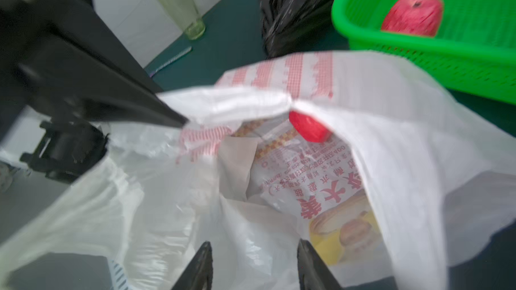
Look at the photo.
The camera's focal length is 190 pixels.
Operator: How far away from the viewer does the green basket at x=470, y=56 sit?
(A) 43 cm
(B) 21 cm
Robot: B
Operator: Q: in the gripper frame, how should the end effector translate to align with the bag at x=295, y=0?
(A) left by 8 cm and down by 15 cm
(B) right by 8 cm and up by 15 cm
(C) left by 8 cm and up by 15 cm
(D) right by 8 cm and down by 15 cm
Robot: B
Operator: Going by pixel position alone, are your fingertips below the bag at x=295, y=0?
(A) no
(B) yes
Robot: B
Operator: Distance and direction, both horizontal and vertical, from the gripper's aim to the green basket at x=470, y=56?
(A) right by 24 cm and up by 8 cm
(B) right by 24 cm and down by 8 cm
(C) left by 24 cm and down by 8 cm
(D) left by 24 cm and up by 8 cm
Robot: A
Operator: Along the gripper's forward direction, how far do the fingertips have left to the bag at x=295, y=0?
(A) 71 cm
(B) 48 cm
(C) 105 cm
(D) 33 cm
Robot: D
